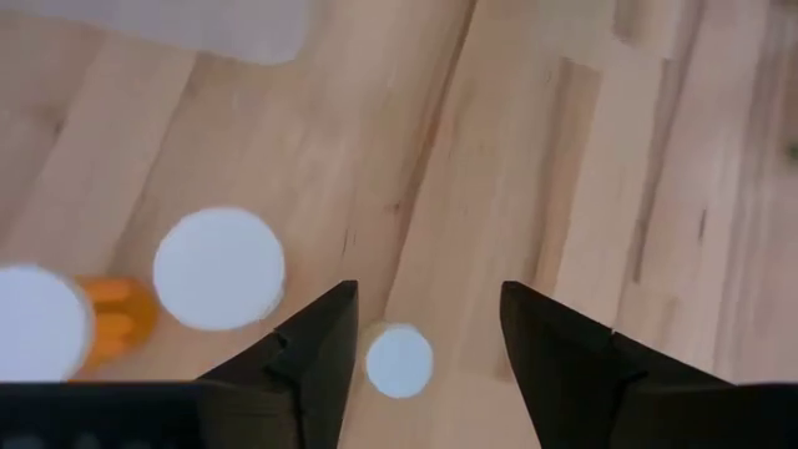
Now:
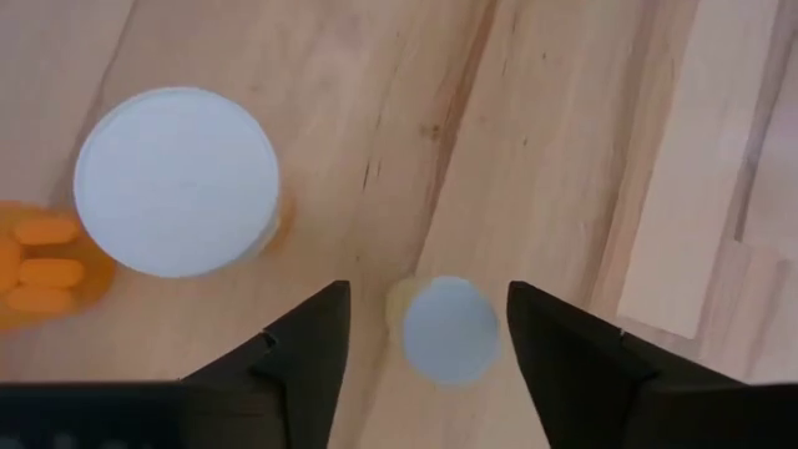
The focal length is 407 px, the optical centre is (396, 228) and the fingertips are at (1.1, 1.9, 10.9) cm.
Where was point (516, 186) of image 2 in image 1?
[460, 249]
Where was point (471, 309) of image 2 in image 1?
[415, 349]
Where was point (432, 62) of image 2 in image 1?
[393, 156]
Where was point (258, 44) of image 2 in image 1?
[262, 148]
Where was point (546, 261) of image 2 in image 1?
[486, 307]
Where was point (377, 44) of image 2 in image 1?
[351, 144]
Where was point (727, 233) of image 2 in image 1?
[627, 277]
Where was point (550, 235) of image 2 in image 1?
[487, 287]
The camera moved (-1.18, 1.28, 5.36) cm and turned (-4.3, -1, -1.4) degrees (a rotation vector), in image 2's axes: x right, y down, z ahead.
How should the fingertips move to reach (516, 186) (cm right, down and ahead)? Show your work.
Match in image 1: (460, 249)
Lens distortion: small
Corrected for the turn = (460, 249) rotated by (4.3, 1, 1.4) degrees = (467, 220)
Disparity in x = 467 - 516 = -49 px
Pixels from centre = 467 - 396 = 71 px
Depth = (focal length * move right - pixels from centre * move ahead) / disparity = (407 * (-1.18) - 71 * 5.36) / (-49) = (-480.26 - 380.56) / (-49) = -860.82 / (-49) = 17.6 cm
Right of the camera = (x - centre x) * depth / focal length = (516 - 396) * 17.6 / 407 = 5.2 cm
Down from the camera = (y - centre y) * depth / focal length = (186 - 228) * 17.6 / 407 = -1.8 cm
Offset = (right, down, depth) - fingertips = (5.2, -1.8, 17.6) - (1.1, 1.9, 10.9) = (4.1, -3.7, 6.7) cm
Would the fingertips close on that exact spot? no
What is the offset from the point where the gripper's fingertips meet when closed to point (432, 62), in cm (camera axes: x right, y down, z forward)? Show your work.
Match in image 1: (393, 156)
Lens distortion: small
Corrected for the turn = (393, 156) rotated by (4.3, 1, 1.4) degrees = (402, 124)
Disparity in y = 124 - 62 = 62 px
Pixels from centre = 124 - 228 = -104 px
Depth = (focal length * move down - pixels from centre * move ahead) / disparity = (407 * 1.28 - (-104) * 5.36) / 62 = (520.96 - (-557.44)) / 62 = 1078.4 / 62 = 17.4 cm
Right of the camera = (x - centre x) * depth / focal length = (432 - 396) * 17.4 / 407 = 1.5 cm
Down from the camera = (y - centre y) * depth / focal length = (62 - 228) * 17.4 / 407 = -7.1 cm
Offset = (right, down, depth) - fingertips = (1.5, -7.1, 17.4) - (1.1, 1.9, 10.9) = (0.4, -9.0, 6.5) cm
Would the fingertips close on that exact spot? no
